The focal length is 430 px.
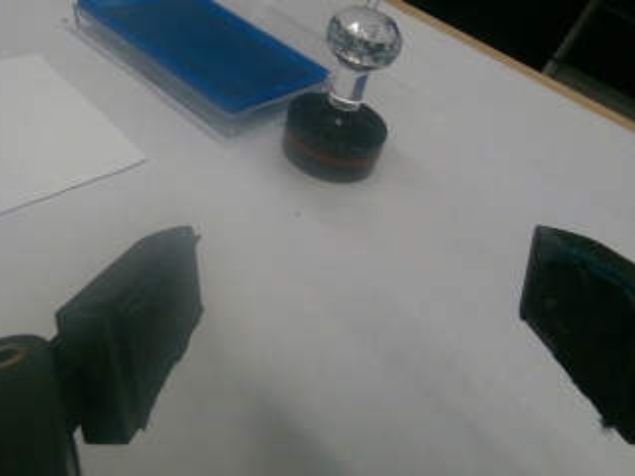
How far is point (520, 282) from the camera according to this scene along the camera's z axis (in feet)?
0.67

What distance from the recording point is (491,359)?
16.7 centimetres

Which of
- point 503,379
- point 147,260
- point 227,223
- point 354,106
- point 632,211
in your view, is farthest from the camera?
point 632,211

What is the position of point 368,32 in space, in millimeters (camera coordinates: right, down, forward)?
(22, -88, 183)

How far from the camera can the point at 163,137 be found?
213mm

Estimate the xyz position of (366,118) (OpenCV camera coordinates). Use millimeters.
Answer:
(25, -62, 220)

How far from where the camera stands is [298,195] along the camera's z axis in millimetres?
207

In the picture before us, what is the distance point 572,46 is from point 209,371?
1.75 metres

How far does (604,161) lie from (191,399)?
0.33 metres

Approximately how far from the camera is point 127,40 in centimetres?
24.3

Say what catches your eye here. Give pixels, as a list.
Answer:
- clear knob (364, 40)

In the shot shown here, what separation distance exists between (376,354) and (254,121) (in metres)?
0.14

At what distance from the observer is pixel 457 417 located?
14.7 centimetres

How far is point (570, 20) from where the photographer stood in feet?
4.71

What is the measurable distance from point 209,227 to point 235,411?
0.08 meters

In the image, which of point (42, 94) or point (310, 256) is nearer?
point (310, 256)

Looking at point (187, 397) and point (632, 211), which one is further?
point (632, 211)

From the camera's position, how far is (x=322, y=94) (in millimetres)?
225
